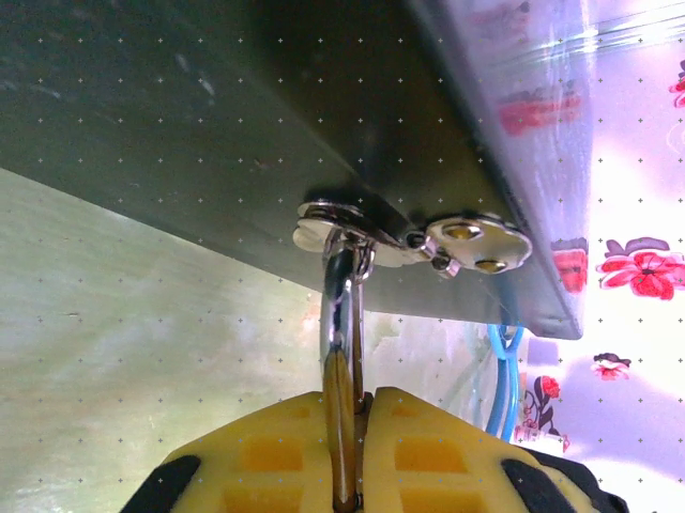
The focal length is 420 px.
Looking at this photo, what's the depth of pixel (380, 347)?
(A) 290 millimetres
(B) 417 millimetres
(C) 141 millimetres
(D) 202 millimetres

D

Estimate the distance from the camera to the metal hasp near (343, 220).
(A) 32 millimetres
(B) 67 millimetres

B

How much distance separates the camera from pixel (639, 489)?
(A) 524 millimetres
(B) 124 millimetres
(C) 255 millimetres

A

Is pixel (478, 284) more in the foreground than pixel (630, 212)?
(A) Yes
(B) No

A

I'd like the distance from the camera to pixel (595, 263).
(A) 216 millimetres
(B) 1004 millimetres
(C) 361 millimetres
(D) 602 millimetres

D

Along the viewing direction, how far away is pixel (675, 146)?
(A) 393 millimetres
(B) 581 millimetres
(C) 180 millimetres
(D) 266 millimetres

B

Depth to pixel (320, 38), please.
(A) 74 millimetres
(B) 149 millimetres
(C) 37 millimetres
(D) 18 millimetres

C

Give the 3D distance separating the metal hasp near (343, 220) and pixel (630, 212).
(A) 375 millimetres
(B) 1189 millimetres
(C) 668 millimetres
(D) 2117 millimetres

C

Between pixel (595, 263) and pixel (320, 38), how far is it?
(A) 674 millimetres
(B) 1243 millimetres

A

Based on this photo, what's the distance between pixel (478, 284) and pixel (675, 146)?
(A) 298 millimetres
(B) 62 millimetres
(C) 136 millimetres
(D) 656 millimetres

D

